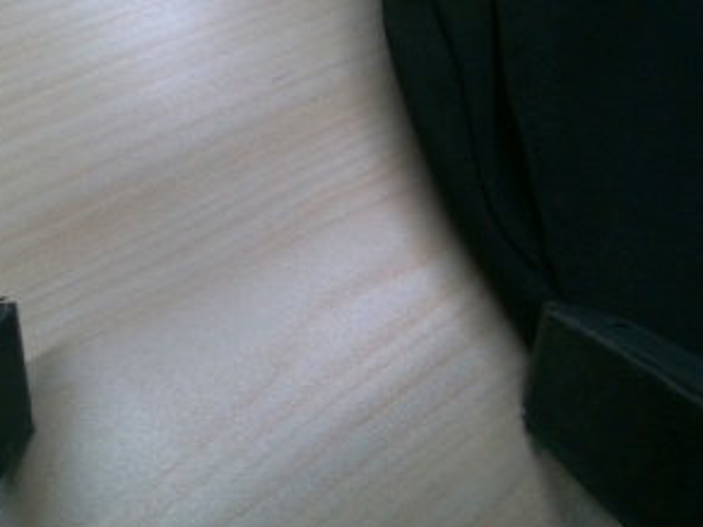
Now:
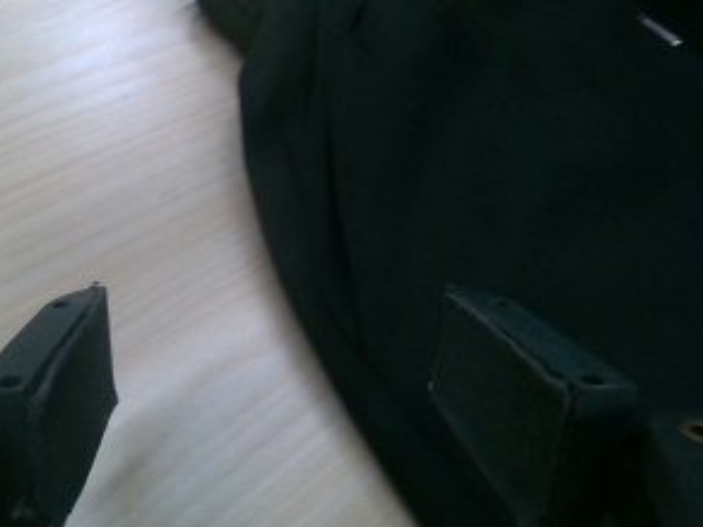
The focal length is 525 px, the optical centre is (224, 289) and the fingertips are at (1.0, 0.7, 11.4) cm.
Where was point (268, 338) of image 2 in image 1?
[417, 251]
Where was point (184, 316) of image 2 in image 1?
[307, 221]
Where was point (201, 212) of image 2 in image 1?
[325, 100]
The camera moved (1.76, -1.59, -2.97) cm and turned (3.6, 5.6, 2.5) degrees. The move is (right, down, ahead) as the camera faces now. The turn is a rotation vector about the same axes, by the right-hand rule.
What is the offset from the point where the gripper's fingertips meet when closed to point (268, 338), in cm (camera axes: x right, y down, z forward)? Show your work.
Match in image 1: (417, 251)
Lens distortion: small
With the camera's turn undone = (417, 251) rotated by (-3.6, -5.6, -2.5) degrees = (359, 278)
Parallax in x = 359 − 268 = 91 px
Pixels from centre = 359 − 224 = 135 px
Depth = (focal length × move right − pixels from centre × move ahead) ÷ parallax = (525 × 1.76 − 135 × (-2.97)) ÷ 91 = (924 − (-400.95)) ÷ 91 = 1324.95 ÷ 91 = 14.6 cm
Right of the camera = (x − centre x) × depth ÷ focal length = (268 − 224) × 14.6 ÷ 525 = 1.2 cm
Down from the camera = (y − centre y) × depth ÷ focal length = (338 − 289) × 14.6 ÷ 525 = 1.4 cm
Offset = (right, down, depth) − fingertips = (1.2, 1.4, 14.6) − (1.0, 0.7, 11.4) = (0.2, 0.7, 3.2) cm
Between the fingers? no
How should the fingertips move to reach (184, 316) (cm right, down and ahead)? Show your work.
Match in image 1: (307, 221)
Lens distortion: small
With the camera's turn undone = (307, 221) rotated by (-3.6, -5.6, -2.5) degrees = (252, 252)
Parallax in x = 252 − 184 = 68 px
Pixels from centre = 252 − 224 = 28 px
Depth = (focal length × move right − pixels from centre × move ahead) ÷ parallax = (525 × 1.76 − 28 × (-2.97)) ÷ 68 = (924 − (-83.16)) ÷ 68 = 1007.16 ÷ 68 = 14.8 cm
Right of the camera = (x − centre x) × depth ÷ focal length = (184 − 224) × 14.8 ÷ 525 = -1.1 cm
Down from the camera = (y − centre y) × depth ÷ focal length = (316 − 289) × 14.8 ÷ 525 = 0.8 cm
Offset = (right, down, depth) − fingertips = (-1.1, 0.8, 14.8) − (1.0, 0.7, 11.4) = (-2.1, 0.1, 3.4) cm
Between the fingers? no
